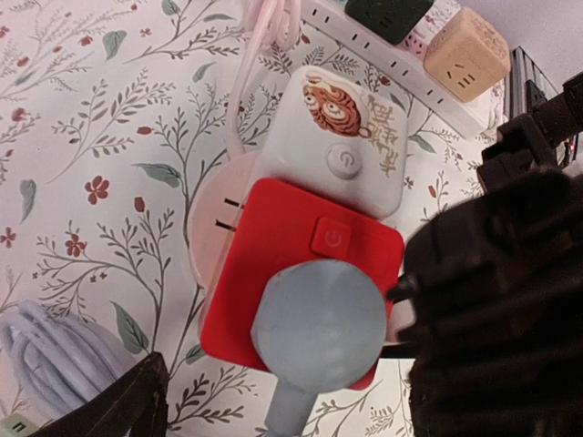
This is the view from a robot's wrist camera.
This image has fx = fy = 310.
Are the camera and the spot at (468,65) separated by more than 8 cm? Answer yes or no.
Yes.

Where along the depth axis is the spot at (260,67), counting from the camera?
Approximately 21.8 cm.

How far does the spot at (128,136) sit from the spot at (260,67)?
Just about 11.0 cm.

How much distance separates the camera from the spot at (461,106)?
Looks like 24.0 cm.

